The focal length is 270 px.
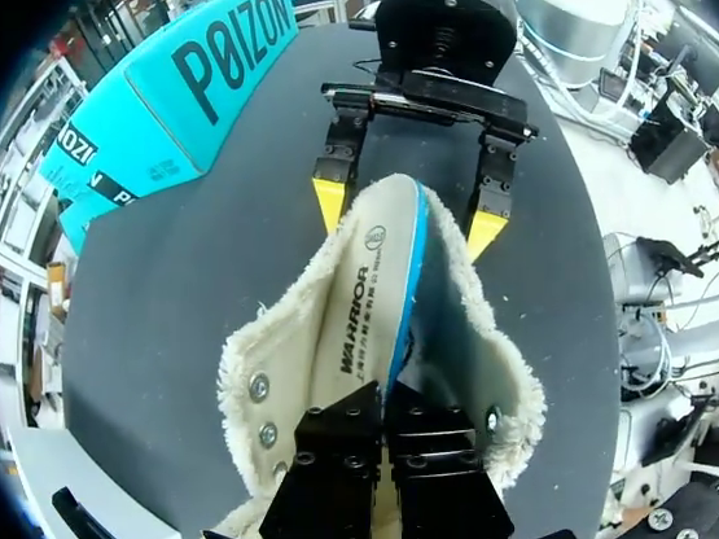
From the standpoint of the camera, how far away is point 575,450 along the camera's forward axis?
114mm

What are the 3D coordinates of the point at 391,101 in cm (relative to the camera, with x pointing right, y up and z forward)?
(1.7, 10.3, 14.3)

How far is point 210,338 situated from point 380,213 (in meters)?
0.153

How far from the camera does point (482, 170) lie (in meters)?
0.135

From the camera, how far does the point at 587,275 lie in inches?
6.19

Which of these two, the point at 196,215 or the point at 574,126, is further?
the point at 574,126

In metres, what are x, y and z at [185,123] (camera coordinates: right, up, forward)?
(-0.168, 0.140, 0.193)

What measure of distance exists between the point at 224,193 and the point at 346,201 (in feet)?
0.476

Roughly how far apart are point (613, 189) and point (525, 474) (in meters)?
1.657

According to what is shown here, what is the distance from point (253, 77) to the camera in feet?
0.923

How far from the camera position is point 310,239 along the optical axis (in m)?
0.196

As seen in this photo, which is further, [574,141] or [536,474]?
[574,141]

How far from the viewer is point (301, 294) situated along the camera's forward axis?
4.35 inches

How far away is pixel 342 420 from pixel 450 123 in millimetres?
178

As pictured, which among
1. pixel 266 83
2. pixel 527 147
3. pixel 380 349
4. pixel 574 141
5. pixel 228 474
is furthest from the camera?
pixel 574 141

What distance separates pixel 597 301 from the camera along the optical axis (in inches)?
5.87

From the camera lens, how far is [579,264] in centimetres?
16.1

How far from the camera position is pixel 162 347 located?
184mm

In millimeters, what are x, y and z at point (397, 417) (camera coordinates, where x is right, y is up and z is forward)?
(12, -51, 85)

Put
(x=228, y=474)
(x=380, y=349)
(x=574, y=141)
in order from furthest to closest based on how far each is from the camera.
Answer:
1. (x=574, y=141)
2. (x=228, y=474)
3. (x=380, y=349)

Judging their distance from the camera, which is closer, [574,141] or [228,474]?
[228,474]

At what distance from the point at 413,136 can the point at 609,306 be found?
220 millimetres

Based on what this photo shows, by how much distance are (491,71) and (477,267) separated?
128 millimetres
